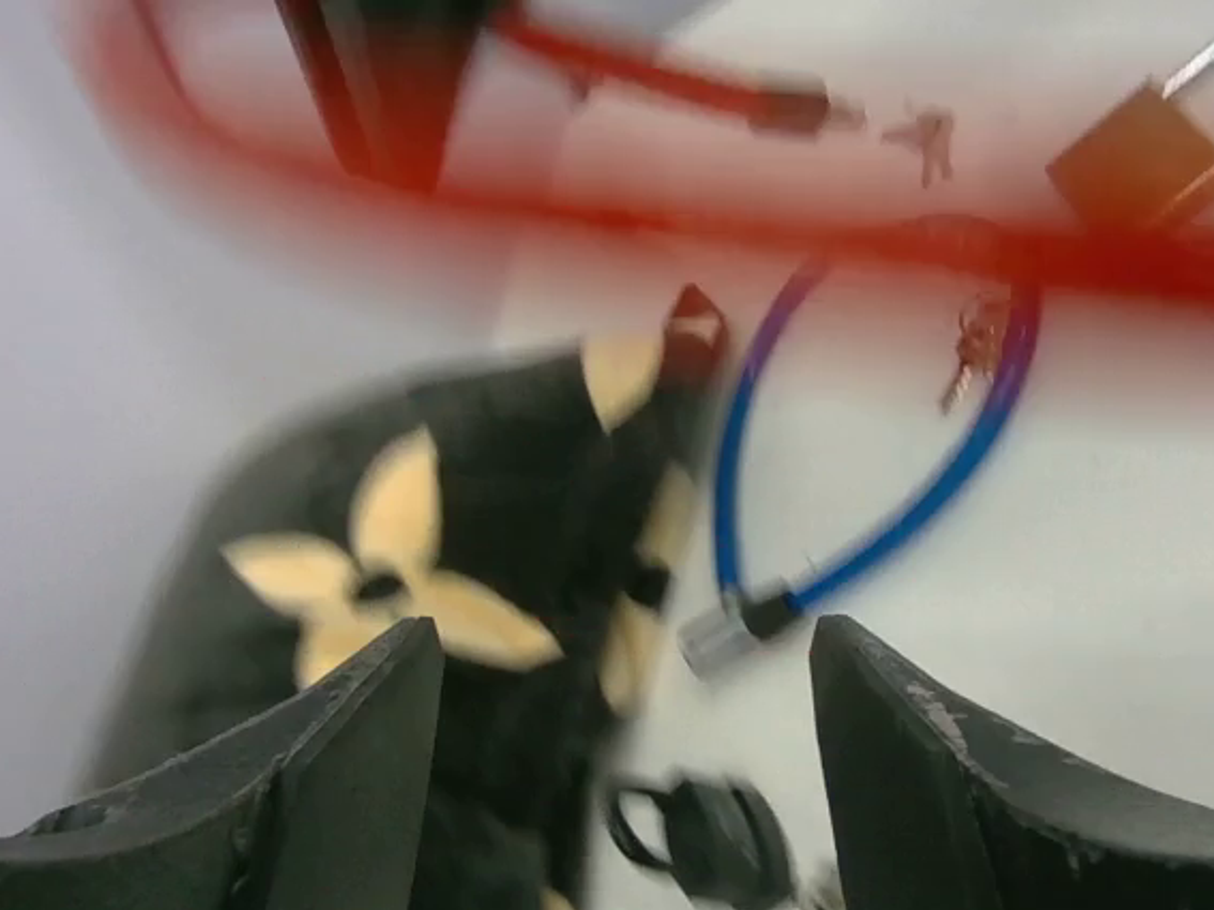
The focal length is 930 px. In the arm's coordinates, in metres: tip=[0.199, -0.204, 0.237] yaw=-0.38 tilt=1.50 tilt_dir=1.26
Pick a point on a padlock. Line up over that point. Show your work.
Padlock: pixel (1144, 172)
Spot straight below the gripper: (1183, 856)
Error right in the image ~ 0.071 m (measured in the arm's xy plane; from this camera angle, the point appears left of the landing spot)
Error up in the image ~ 0.251 m
Image right, in the arm's axes = (cos(yaw), sin(yaw)) = (cos(-0.38), sin(-0.38)) = (0.929, -0.371)
Image up, in the arm's axes = (-sin(yaw), cos(yaw)) = (0.371, 0.929)
Move = error right * image right + error up * image up = 0.071 * (0.929, -0.371) + 0.251 * (0.371, 0.929) = (0.159, 0.207) m
Target = tip + move = (0.199, -0.204) + (0.159, 0.207) = (0.358, 0.003) m
Distance to move = sqrt(0.159**2 + 0.207**2) = 0.261 m
Already lined up (within 0.02 m)? 0.261 >= 0.02, so no
